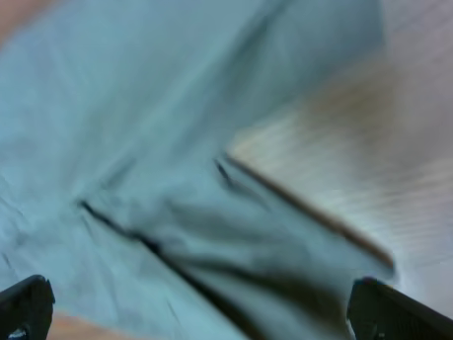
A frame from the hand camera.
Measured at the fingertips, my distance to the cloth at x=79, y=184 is 11.3 inches.
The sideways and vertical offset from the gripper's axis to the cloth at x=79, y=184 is 5.3 inches to the left and 3.2 inches down.
